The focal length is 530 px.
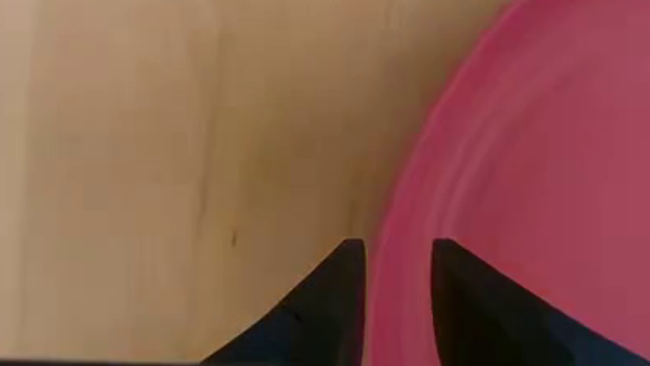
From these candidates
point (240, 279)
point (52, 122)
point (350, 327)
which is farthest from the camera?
point (240, 279)

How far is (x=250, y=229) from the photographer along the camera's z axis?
0.166 m

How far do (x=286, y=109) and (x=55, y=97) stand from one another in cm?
6.4

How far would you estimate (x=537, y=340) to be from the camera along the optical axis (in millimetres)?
62

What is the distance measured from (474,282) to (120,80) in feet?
0.375

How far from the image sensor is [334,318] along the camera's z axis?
0.070m

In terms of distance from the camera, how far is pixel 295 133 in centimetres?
16.2

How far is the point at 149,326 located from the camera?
6.56 inches

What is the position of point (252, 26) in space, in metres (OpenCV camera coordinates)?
(-0.021, -0.045, 0.152)

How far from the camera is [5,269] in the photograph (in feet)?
0.509

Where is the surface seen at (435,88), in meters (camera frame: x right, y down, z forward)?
(0.036, -0.031, 0.167)

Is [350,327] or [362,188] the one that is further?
[362,188]

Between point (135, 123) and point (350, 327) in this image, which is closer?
point (350, 327)

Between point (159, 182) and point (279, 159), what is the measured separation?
3.6cm

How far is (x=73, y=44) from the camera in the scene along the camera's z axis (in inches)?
5.68

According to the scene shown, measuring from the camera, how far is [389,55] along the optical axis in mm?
162

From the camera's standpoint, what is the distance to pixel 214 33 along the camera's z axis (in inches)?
5.93

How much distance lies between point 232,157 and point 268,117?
16 millimetres

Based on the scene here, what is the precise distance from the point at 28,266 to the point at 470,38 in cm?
15.1

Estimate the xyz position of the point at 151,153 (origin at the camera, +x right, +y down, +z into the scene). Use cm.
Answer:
(-5.0, -0.9, 15.5)

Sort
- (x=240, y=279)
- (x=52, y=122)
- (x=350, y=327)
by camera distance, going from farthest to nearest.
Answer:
(x=240, y=279) > (x=52, y=122) > (x=350, y=327)

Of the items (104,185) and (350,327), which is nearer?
(350,327)

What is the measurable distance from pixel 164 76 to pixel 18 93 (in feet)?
0.127
